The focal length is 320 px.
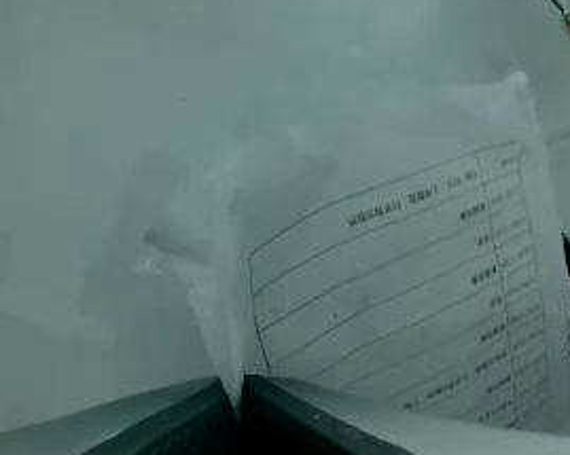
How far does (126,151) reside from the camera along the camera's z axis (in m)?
0.14

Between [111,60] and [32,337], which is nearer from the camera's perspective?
[32,337]

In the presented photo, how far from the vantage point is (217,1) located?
0.576ft

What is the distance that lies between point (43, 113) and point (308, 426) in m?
0.18

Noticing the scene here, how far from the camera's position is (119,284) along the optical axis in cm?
13.1

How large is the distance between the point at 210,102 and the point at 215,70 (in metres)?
0.02

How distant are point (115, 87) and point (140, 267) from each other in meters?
0.10

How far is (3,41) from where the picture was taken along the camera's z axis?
12.2 centimetres

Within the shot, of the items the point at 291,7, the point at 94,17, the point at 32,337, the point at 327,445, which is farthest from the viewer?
the point at 291,7

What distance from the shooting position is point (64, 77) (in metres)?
0.13

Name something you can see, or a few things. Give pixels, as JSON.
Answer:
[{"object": "sheet", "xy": [429, 288]}]

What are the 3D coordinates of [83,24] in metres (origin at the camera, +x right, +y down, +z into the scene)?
(-0.111, -0.118, 0.141)

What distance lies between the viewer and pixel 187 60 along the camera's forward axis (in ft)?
0.53

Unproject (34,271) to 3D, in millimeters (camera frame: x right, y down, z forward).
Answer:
(-112, 21, 117)

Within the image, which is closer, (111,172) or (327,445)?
(327,445)

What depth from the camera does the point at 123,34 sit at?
0.15 meters

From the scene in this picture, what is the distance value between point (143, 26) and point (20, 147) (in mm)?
98

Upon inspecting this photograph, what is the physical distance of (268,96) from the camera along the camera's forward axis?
17.6cm
